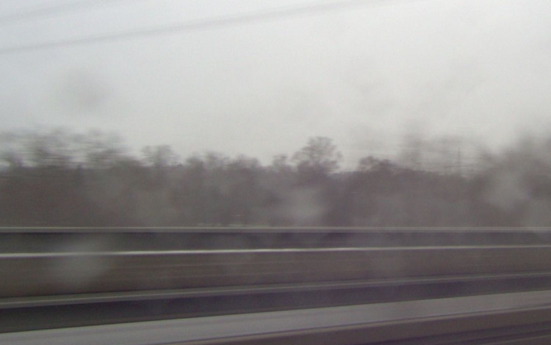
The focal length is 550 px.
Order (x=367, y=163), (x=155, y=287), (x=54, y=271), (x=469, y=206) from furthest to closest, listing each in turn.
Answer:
(x=367, y=163) → (x=469, y=206) → (x=155, y=287) → (x=54, y=271)

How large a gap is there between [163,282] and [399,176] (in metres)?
21.9

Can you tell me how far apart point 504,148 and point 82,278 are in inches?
1267

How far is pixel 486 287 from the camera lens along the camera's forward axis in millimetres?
5365

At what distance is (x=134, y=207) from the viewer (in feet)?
12.5

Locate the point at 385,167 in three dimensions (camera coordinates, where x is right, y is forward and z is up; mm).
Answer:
(5651, 27796, 269)

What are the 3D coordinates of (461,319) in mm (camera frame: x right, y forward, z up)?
(1187, 3340, -902)

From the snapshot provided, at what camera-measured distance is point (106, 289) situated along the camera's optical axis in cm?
279

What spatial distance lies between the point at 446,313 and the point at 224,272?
146 centimetres

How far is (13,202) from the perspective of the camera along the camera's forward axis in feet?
11.7

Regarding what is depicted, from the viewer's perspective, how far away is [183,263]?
2.93m

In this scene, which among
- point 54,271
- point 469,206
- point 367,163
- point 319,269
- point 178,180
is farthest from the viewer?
point 367,163

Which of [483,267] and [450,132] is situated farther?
[450,132]

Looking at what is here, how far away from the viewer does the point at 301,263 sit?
126 inches

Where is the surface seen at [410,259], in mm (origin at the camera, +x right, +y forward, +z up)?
(888, 3494, -544)

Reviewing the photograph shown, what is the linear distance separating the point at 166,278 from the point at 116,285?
25 cm

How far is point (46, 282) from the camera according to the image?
2669 mm

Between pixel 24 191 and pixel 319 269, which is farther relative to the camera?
pixel 24 191

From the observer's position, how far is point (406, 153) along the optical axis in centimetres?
2666

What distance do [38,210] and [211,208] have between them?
3.79 feet

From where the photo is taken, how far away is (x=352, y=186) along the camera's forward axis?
92.4 ft

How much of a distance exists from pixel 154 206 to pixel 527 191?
88.5 ft

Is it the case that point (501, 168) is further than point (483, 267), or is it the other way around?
point (501, 168)
